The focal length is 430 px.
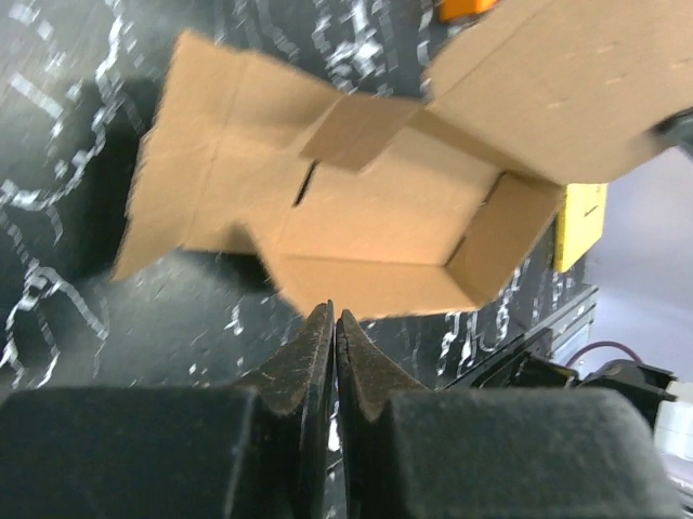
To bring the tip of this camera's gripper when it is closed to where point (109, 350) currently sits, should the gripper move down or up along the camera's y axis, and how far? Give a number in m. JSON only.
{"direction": "down", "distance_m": 0.019}

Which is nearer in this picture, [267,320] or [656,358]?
[267,320]

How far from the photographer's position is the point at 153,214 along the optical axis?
0.544 ft

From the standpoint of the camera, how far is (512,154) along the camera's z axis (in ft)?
0.751

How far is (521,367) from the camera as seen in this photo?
1.617 feet

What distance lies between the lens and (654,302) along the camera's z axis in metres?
0.641

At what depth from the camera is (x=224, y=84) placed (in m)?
0.150

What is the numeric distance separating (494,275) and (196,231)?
222 millimetres

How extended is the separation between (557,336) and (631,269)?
17.8cm

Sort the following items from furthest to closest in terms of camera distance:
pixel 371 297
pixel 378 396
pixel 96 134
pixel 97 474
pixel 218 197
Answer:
pixel 371 297, pixel 218 197, pixel 96 134, pixel 378 396, pixel 97 474

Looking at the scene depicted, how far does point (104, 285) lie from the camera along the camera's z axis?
175 mm

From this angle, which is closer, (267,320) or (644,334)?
(267,320)

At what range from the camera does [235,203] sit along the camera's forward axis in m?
0.196

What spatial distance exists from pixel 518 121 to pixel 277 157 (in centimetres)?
11.3

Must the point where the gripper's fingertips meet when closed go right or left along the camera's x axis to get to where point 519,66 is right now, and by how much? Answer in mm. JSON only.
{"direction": "right", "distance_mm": 70}

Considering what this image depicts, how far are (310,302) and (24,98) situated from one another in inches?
5.44

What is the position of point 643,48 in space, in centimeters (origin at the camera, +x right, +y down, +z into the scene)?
(12.4, -8.7, 17.1)

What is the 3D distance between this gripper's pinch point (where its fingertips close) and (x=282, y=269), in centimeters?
7.6

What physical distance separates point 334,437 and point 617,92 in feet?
0.861

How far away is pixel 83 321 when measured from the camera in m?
0.172

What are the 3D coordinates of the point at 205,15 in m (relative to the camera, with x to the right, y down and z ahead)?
(-0.058, -0.108, 0.183)

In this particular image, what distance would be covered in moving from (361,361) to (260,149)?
123mm

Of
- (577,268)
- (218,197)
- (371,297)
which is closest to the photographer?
(218,197)

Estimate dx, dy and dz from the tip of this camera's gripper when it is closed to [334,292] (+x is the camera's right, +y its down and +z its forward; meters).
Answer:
(-0.001, -0.002, 0.086)

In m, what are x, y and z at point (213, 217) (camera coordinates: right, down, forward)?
(-0.057, -0.020, 0.193)

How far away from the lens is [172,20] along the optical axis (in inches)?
6.88

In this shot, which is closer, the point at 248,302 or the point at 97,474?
the point at 97,474
